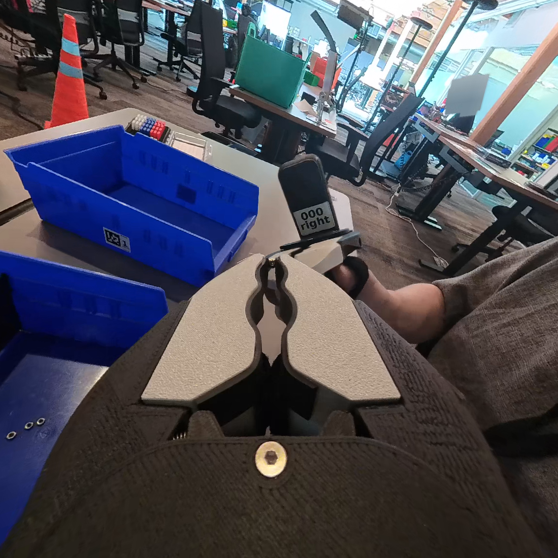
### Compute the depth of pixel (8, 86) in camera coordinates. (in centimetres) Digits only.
208.8

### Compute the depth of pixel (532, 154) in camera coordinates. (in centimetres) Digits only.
441.1

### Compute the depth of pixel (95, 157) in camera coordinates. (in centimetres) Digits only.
44.3

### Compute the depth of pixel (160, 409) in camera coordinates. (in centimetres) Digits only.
6.2

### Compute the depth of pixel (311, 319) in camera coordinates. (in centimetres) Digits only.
8.7

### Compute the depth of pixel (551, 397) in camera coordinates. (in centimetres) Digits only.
24.7

